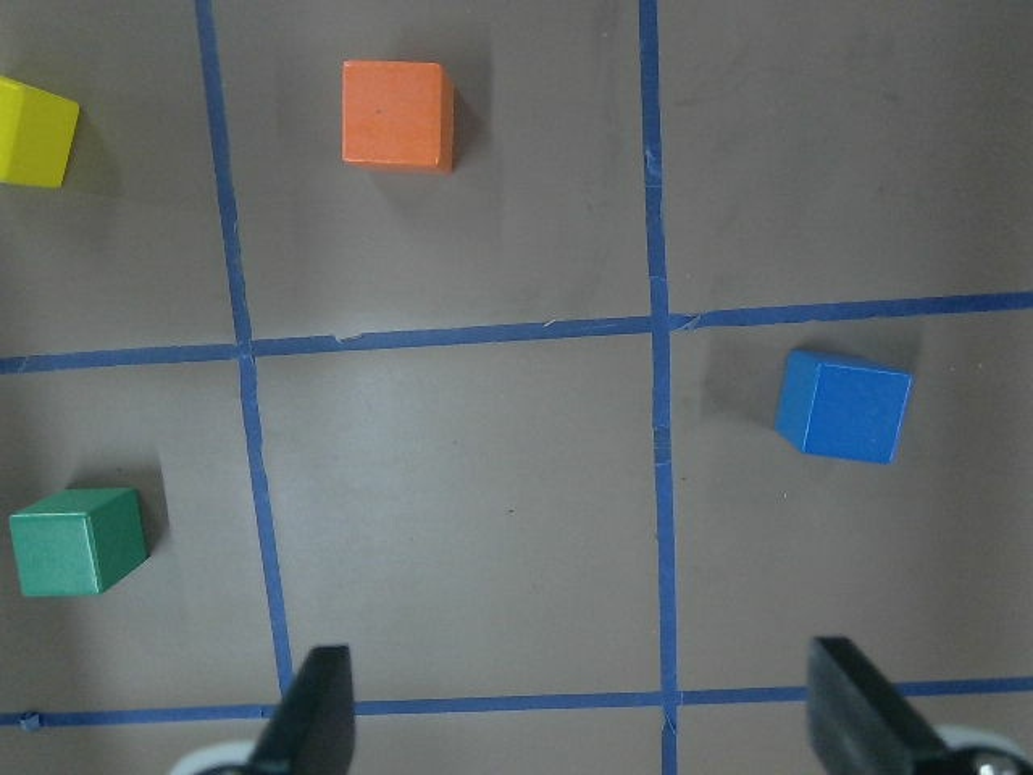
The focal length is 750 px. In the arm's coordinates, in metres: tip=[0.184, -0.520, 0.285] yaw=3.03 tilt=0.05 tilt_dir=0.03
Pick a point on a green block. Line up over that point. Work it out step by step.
Green block: pixel (76, 540)
Where the gripper would land: (563, 427)
Error right in the image ≈ -0.273 m
Error up in the image ≈ -0.052 m
Image right, in the arm's axes = (cos(yaw), sin(yaw)) = (cos(3.03), sin(3.03)) = (-0.994, 0.111)
Image up, in the arm's axes = (-sin(yaw), cos(yaw)) = (-0.111, -0.994)
Move = error right × image right + error up × image up = -0.273 × (-0.994, 0.111) + (-0.052) × (-0.111, -0.994) = (0.277, 0.021) m
Target = tip + move = (0.184, -0.520) + (0.277, 0.021) = (0.461, -0.499) m
Length of the move = √(0.277² + 0.021²) = 0.278 m
Already lined up (within 0.02 m)? 0.278 ≥ 0.02, so no
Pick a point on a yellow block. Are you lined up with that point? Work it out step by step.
Yellow block: pixel (37, 120)
Where the gripper would land: (563, 427)
Error right in the image ≈ -0.275 m
Error up in the image ≈ 0.176 m
Image right, in the arm's axes = (cos(yaw), sin(yaw)) = (cos(3.03), sin(3.03)) = (-0.994, 0.111)
Image up, in the arm's axes = (-sin(yaw), cos(yaw)) = (-0.111, -0.994)
Move = error right × image right + error up × image up = -0.275 × (-0.994, 0.111) + 0.176 × (-0.111, -0.994) = (0.254, -0.205) m
Target = tip + move = (0.184, -0.520) + (0.254, -0.205) = (0.438, -0.725) m
Length of the move = √(0.254² + (-0.205)²) = 0.326 m
Lined up (within 0.02 m)? 0.326 ≥ 0.02, so no
